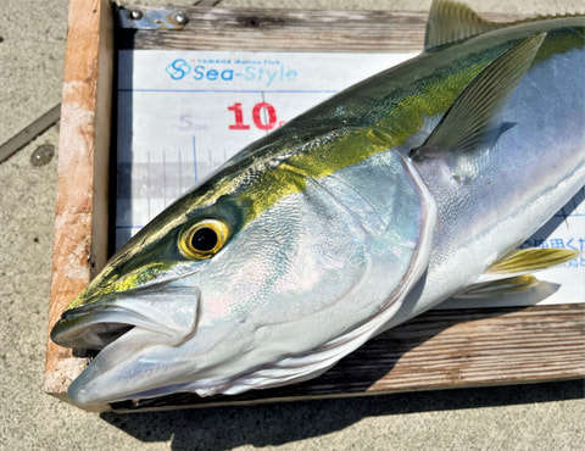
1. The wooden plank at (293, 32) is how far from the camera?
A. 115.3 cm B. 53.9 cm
B.
